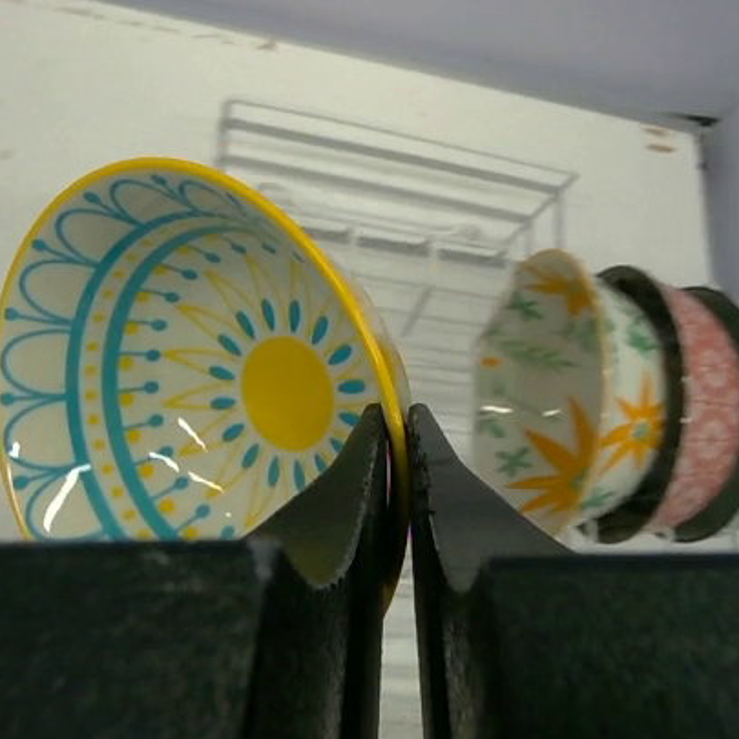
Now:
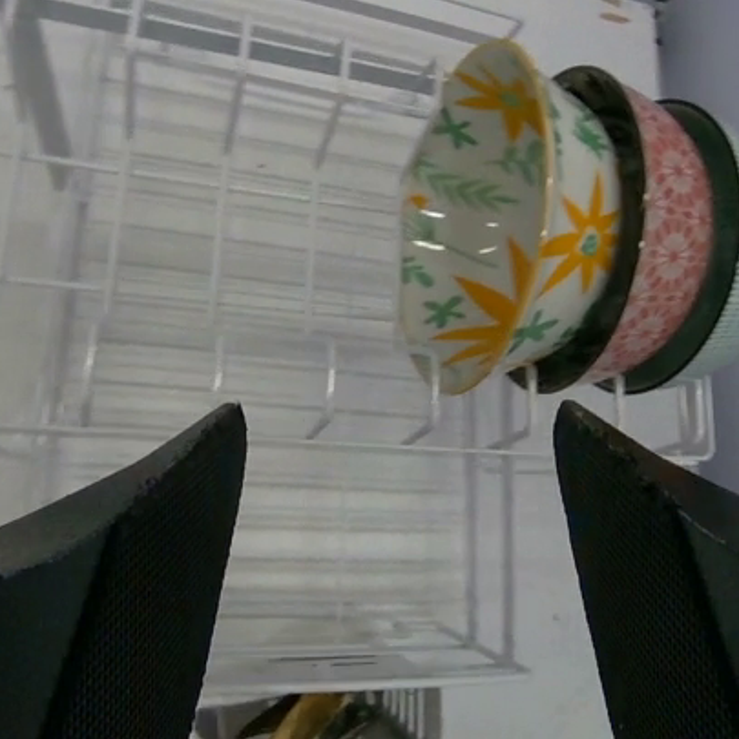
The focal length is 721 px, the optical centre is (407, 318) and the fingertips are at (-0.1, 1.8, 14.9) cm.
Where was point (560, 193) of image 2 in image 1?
[615, 395]
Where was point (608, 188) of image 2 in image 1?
[655, 383]
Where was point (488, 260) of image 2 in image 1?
[552, 416]
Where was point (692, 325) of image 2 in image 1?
[730, 492]
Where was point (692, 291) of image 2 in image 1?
[730, 464]
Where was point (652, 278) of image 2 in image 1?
[693, 459]
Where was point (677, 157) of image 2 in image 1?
[714, 355]
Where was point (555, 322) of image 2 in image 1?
[613, 492]
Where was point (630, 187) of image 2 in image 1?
[675, 378]
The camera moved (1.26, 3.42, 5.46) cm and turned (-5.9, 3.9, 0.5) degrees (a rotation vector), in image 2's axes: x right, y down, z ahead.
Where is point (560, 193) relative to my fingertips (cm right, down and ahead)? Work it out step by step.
Same point in image 1: (615, 395)
Lens distortion: small
Corrected for the turn = (615, 395) rotated by (5.9, -3.9, -0.5) degrees = (562, 318)
Disparity in y = 318 - 193 = 125 px
Pixels from centre = 318 - 318 = 0 px
Depth = (focal length × move down - pixels from centre × move ahead) / disparity = (721 × 3.42 - 0 × 5.46) / 125 = (2465.82 - 0) / 125 = 2465.82 / 125 = 19.7 cm
Right of the camera = (x - centre x) × depth / focal length = (560 - 407) × 19.7 / 721 = 4.2 cm
Down from the camera = (y - centre y) × depth / focal length = (193 - 318) × 19.7 / 721 = -3.4 cm
From the fingertips = (right, down, depth) - fingertips = (4.2, -3.4, 19.7) - (-0.1, 1.8, 14.9) = (4.3, -5.2, 4.8) cm
Would closing now pinch that exact spot? no
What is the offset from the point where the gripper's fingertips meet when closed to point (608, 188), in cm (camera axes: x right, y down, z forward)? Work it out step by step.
Same point in image 1: (655, 383)
Lens distortion: small
Corrected for the turn = (655, 383) rotated by (5.9, -3.9, -0.5) degrees = (601, 306)
Disparity in y = 306 - 188 = 118 px
Pixels from centre = 306 - 318 = -12 px
Depth = (focal length × move down - pixels from centre × move ahead) / disparity = (721 × 3.42 - (-12) × 5.46) / 118 = (2465.82 - (-65.52)) / 118 = 2531.34 / 118 = 21.5 cm
Right of the camera = (x - centre x) × depth / focal length = (608 - 407) × 21.5 / 721 = 6.0 cm
Down from the camera = (y - centre y) × depth / focal length = (188 - 318) × 21.5 / 721 = -3.9 cm
From the fingertips = (right, down, depth) - fingertips = (6.0, -3.9, 21.5) - (-0.1, 1.8, 14.9) = (6.1, -5.7, 6.6) cm
Would closing now pinch that exact spot? no
